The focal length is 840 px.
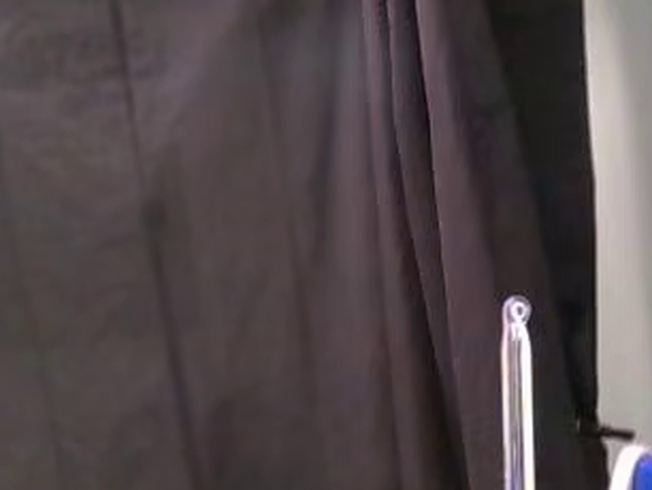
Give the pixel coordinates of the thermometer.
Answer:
(518,465)

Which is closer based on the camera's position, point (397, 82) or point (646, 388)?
point (397, 82)

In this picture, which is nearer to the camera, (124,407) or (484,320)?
(484,320)

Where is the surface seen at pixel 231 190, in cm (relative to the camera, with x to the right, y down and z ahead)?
(-13.0, -7.6, 123.9)

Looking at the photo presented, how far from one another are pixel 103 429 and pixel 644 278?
32.04 inches

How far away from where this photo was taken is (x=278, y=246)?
4.017 ft

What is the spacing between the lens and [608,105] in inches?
49.39

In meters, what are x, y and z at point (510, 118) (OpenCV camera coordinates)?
(0.214, -0.148, 0.963)

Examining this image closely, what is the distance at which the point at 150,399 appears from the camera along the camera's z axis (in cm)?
121.6

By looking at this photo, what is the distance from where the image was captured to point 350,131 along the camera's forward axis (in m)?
1.22

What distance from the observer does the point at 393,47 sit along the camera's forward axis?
1055 millimetres

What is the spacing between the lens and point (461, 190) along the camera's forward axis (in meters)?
0.94

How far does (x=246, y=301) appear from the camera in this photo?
4.000 ft

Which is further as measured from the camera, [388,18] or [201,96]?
[201,96]

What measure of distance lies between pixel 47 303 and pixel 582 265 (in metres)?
0.76

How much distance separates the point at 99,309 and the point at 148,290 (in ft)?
0.24

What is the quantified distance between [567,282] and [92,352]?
675 mm

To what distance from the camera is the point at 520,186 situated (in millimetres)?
951
